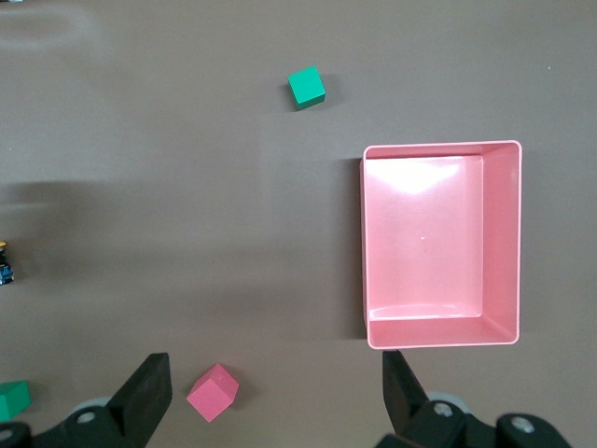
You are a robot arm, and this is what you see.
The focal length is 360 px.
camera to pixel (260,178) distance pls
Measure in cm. 65.4 centimeters
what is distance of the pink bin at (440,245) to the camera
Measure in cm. 65.9 centimeters
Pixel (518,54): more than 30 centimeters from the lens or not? Yes
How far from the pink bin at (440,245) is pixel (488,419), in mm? 357 millimeters
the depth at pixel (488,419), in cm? 69.0 centimeters
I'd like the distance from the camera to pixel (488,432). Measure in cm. 10.0 centimeters
